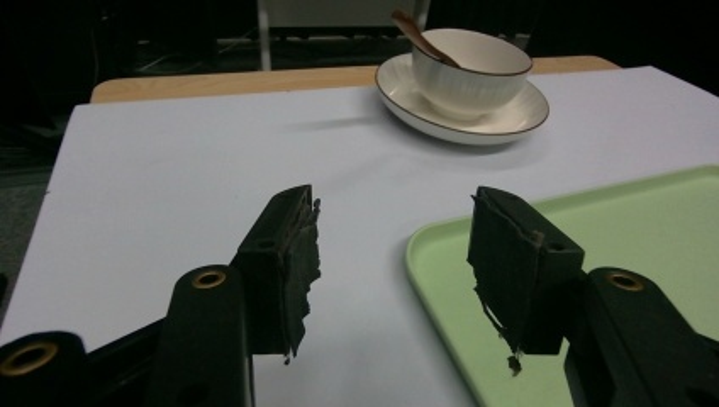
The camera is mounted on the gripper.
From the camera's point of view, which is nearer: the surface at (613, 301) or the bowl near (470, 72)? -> surface at (613, 301)
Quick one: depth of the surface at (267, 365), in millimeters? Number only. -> 190
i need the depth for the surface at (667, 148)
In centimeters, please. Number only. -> 40.7
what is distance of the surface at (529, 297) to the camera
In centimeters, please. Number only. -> 7.7
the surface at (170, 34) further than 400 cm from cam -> No
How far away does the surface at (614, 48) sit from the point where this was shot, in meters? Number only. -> 1.252
